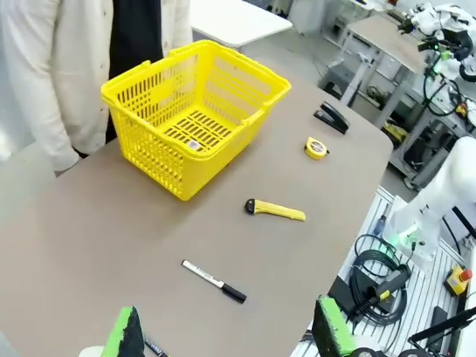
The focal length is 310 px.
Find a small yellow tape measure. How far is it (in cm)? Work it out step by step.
Position in the image: (317, 147)
Edge pixels: (305, 145), (326, 155)
Size in pixels = sqrt((326 - 305)^2 + (155 - 145)^2) = 23 px
Real size ≈ 6.4 cm
Depth = focal length * real size / size in pixels = 310 * 6.4 / 23 = 86.3 cm
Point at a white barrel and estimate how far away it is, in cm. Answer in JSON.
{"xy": [214, 281], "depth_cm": 57.9}
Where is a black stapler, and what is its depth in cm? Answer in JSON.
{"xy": [331, 115], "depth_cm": 91.8}
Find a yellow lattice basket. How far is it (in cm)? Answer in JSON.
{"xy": [193, 113], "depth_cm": 80.9}
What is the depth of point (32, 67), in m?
0.468
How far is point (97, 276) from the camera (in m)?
0.537
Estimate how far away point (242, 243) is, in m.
0.643
